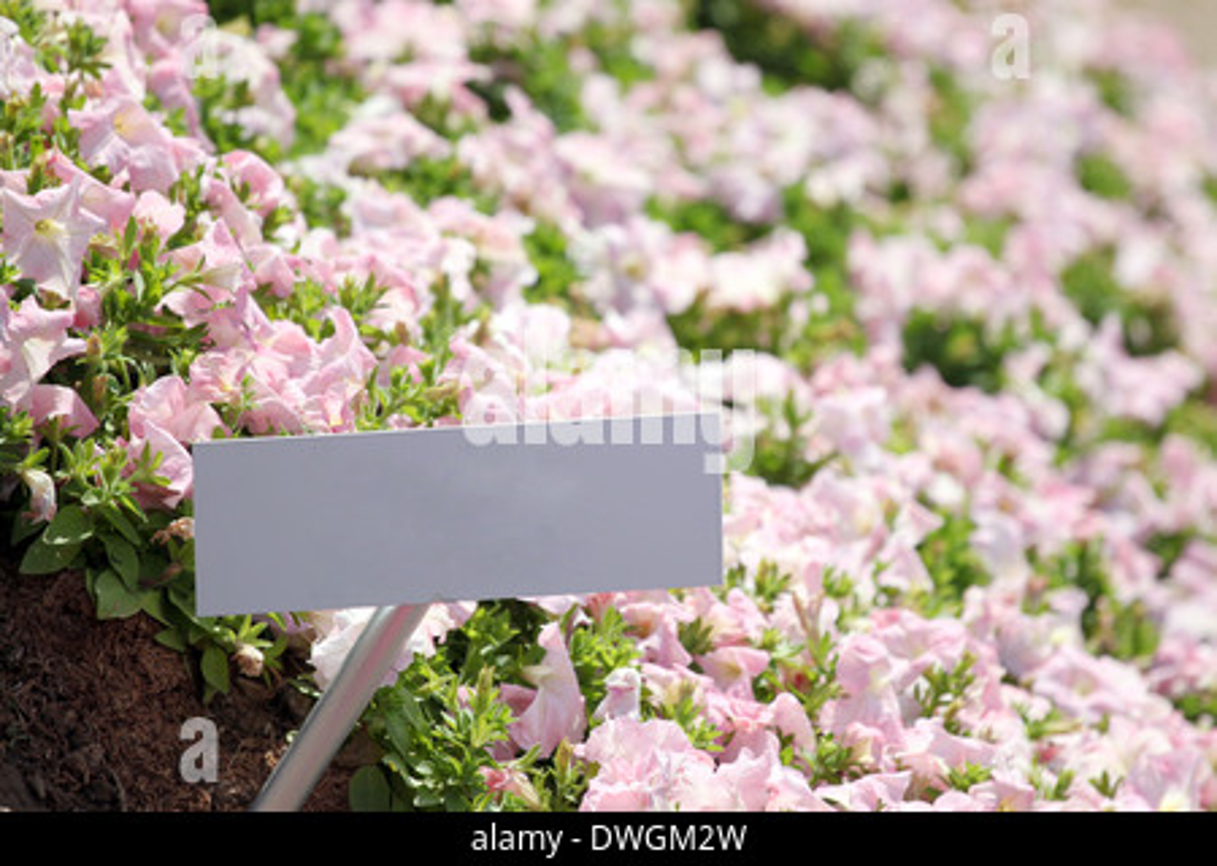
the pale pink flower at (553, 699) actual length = 7 centimetres.
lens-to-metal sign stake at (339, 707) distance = 105 centimetres.
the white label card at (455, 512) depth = 103 centimetres.
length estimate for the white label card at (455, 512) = 25 centimetres.
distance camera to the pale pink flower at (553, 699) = 117 centimetres.
